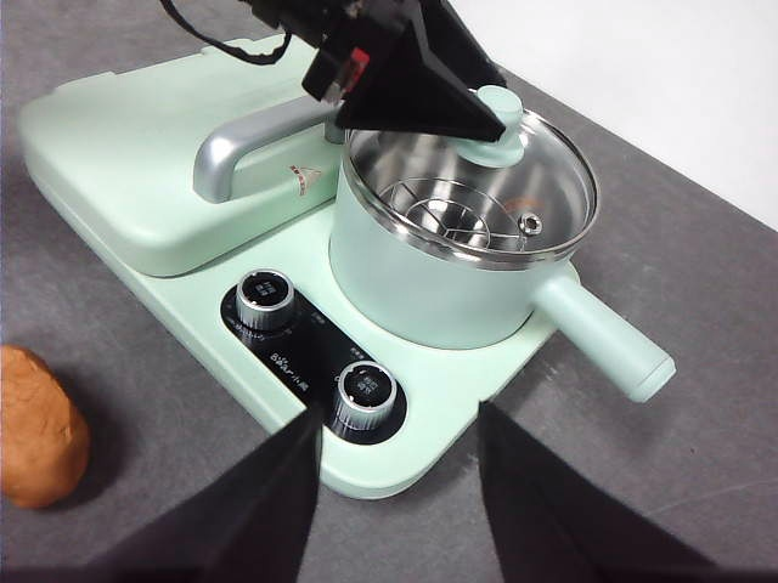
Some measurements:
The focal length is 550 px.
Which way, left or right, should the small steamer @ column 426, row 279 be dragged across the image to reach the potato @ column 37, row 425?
Left.
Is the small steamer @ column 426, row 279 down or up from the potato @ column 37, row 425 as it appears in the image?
Up.
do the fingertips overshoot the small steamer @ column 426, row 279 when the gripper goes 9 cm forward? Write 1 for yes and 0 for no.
0
